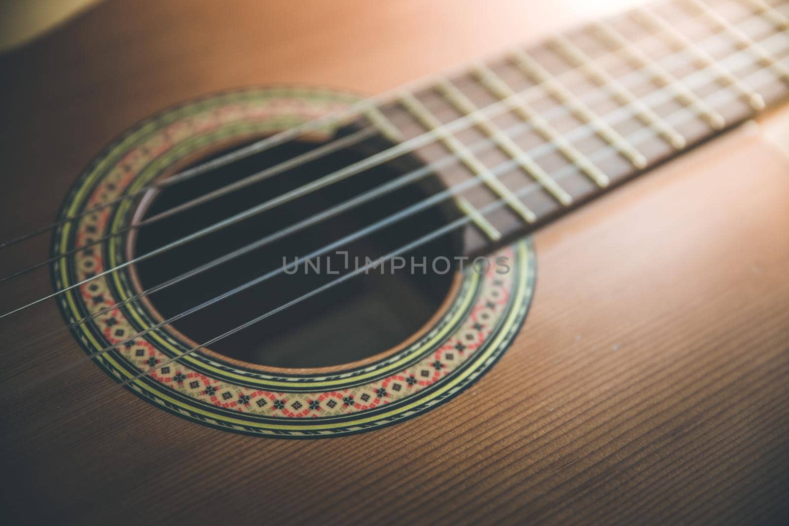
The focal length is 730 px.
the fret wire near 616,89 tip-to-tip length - 4.6 centimeters.
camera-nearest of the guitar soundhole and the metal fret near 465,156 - The metal fret.
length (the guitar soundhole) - 9.4 centimeters.
